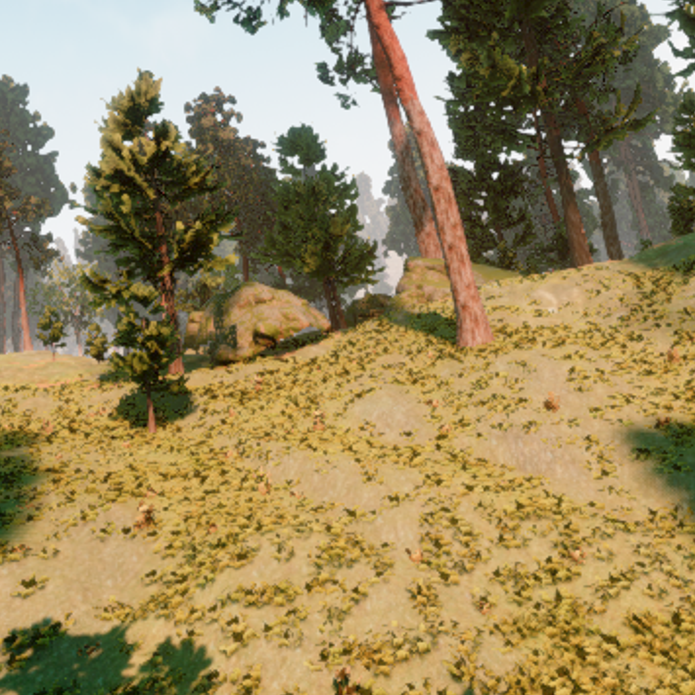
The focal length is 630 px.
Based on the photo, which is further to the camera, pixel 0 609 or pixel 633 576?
pixel 633 576

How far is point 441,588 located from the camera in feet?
57.1

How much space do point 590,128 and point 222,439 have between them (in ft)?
173

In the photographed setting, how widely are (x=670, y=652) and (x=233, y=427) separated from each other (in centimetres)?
1582

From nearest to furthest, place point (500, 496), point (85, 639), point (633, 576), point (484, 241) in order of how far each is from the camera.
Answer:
point (85, 639) < point (633, 576) < point (500, 496) < point (484, 241)

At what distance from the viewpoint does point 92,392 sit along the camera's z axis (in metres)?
31.5

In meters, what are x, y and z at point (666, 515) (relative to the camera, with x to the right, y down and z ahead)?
(9.51, 4.86, 20.23)

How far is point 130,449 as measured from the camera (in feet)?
78.7

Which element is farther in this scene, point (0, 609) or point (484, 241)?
point (484, 241)

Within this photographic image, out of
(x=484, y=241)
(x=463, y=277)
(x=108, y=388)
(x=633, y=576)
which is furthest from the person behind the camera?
(x=484, y=241)

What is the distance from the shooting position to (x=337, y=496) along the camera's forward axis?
20.6 meters

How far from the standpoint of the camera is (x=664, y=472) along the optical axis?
69.2ft

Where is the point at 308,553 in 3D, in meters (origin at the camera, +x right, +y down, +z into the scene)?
(-1.13, 5.49, 18.19)

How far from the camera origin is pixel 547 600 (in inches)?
674

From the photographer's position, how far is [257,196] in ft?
216

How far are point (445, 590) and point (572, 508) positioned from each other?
5133 mm

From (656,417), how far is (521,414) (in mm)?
4724

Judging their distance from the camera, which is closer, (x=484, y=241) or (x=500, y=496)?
(x=500, y=496)

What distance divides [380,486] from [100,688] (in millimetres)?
9182

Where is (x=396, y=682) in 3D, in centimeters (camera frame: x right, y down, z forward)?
(102, 724, 1518)

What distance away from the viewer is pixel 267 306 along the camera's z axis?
116 ft

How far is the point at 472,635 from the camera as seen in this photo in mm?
16036

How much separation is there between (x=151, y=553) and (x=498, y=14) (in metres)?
50.2
